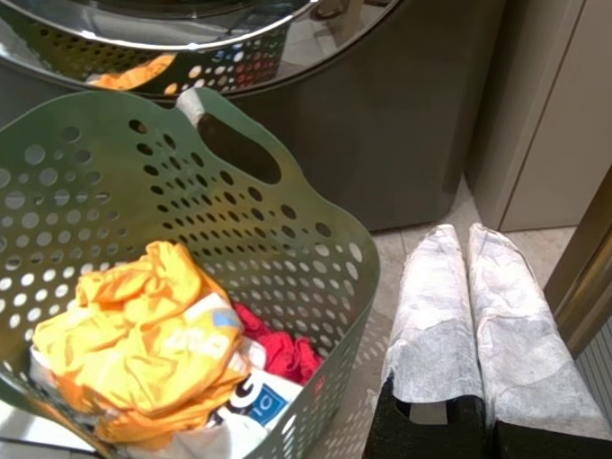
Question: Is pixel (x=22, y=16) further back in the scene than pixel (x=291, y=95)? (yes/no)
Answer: No.

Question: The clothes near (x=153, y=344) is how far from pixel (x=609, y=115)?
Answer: ~61 centimeters.

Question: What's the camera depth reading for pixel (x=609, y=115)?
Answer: ~69 centimeters.

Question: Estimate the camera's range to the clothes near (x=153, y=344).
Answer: ~67 centimeters.

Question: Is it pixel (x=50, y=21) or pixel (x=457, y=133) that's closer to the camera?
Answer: Pixel (x=50, y=21).

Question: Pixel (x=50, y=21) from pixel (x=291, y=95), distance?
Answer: ~23 centimeters.

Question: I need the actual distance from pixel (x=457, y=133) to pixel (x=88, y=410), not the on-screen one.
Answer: ~54 centimeters.

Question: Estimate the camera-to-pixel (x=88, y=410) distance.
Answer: ~66 centimeters.

